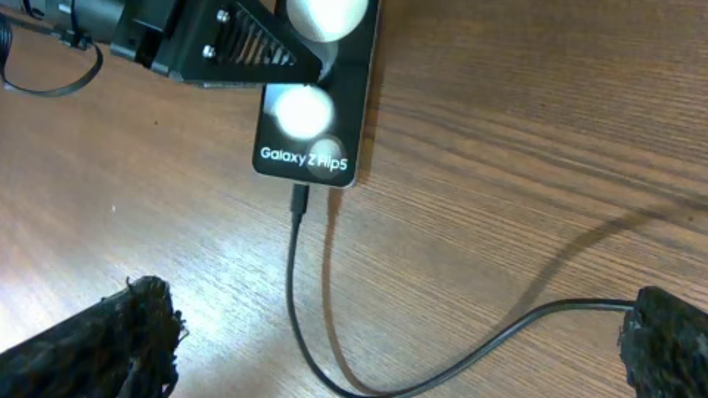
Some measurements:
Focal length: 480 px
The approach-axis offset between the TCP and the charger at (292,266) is 18.6 centimeters.
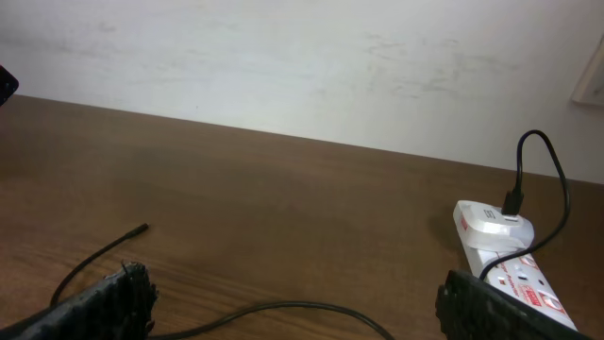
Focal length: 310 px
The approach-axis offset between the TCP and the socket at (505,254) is 19.1 centimeters.
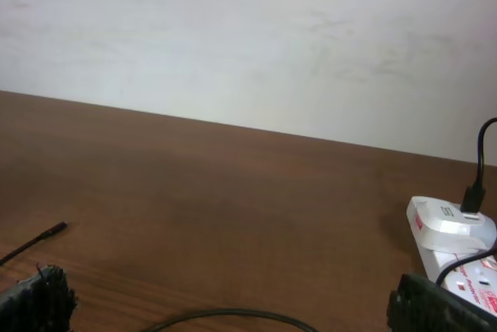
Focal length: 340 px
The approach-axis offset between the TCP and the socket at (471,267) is 17.7 centimeters.
